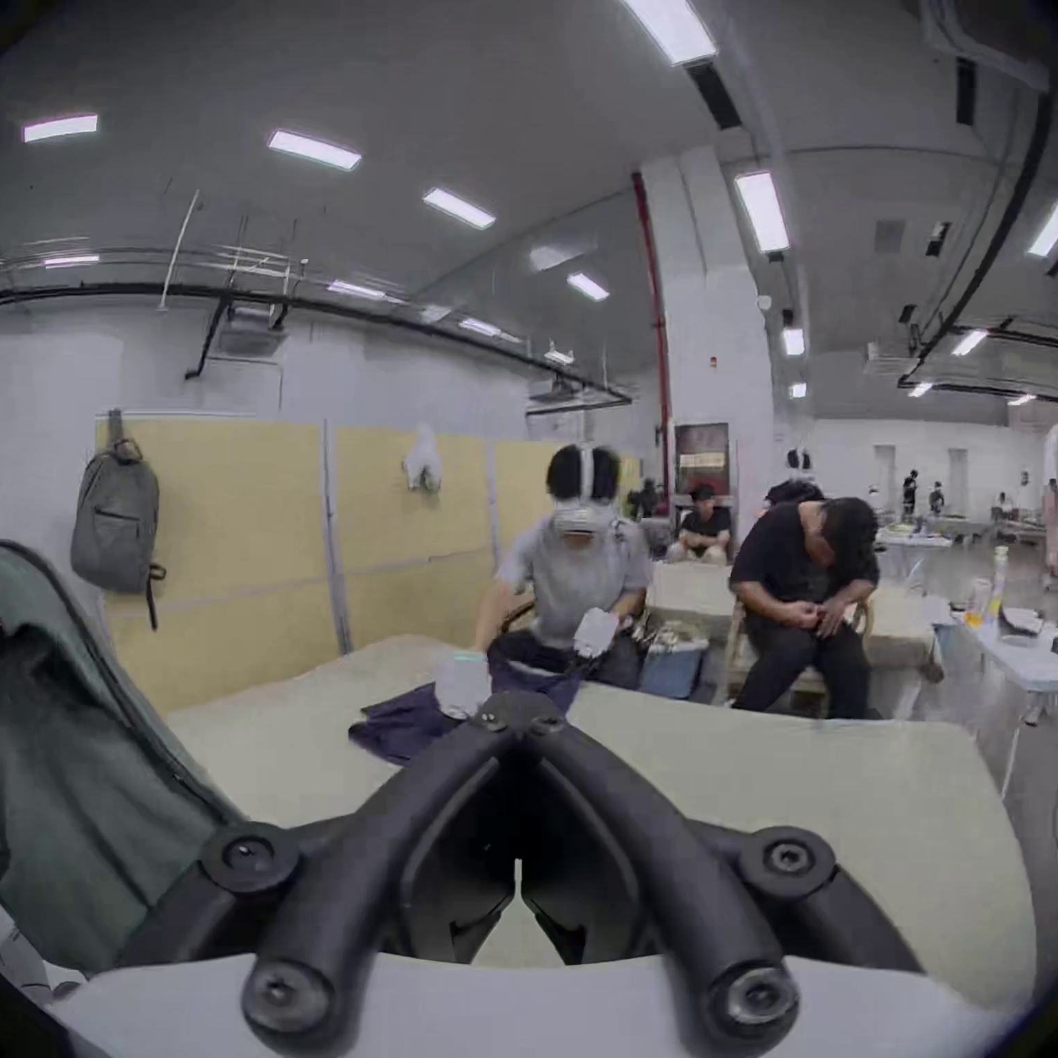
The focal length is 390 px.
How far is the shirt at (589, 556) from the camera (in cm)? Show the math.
Real span ≈ 44.6 cm
Opposite edges: (535, 599), (633, 522)
Span in pixels = √((633 − 535)² + (599 − 522)²) = 125 px
Distance from the camera = focal length × real span ÷ span in pixels = 390 × 44.6 ÷ 125 = 139.2 cm
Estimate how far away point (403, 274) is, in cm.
613.1
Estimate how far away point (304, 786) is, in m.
0.655
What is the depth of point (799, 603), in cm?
112.0
